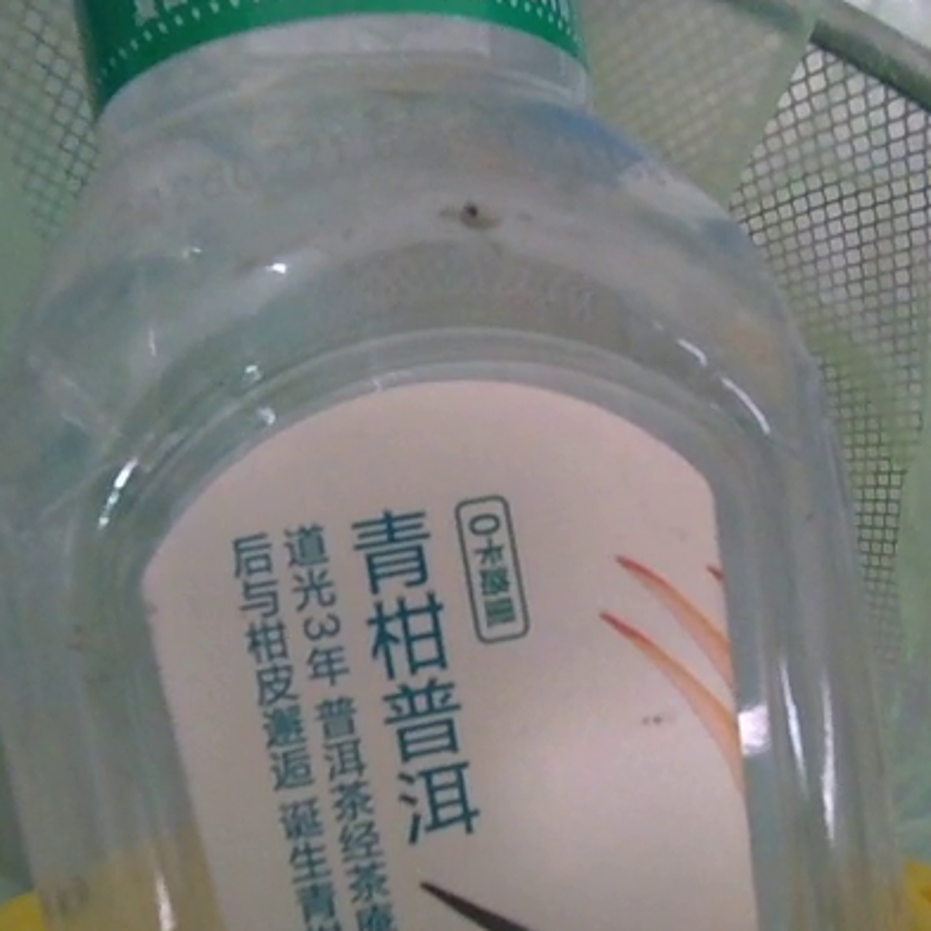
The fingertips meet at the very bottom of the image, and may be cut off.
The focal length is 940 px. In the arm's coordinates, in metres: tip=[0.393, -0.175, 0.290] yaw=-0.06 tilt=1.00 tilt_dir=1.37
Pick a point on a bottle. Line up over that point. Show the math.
Bottle: pixel (414, 594)
Going straight down, the gripper lands at: (556, 899)
Error right in the picture ≈ -0.017 m
Error up in the picture ≈ 0.007 m
Picture right, in the arm's axes = (cos(yaw), sin(yaw)) = (cos(-0.06), sin(-0.06)) = (0.998, -0.060)
Picture up, in the arm's axes = (-sin(yaw), cos(yaw)) = (0.060, 0.998)
Move = error right × picture right + error up × picture up = -0.017 × (0.998, -0.060) + 0.007 × (0.060, 0.998) = (-0.017, 0.008) m
Goal = tip + move = (0.393, -0.175) + (-0.017, 0.008) = (0.376, -0.167) m
Distance to move = √((-0.017)² + 0.008²) = 0.019 m
Already lined up (within 0.02 m)? 0.019 < 0.02, so yes
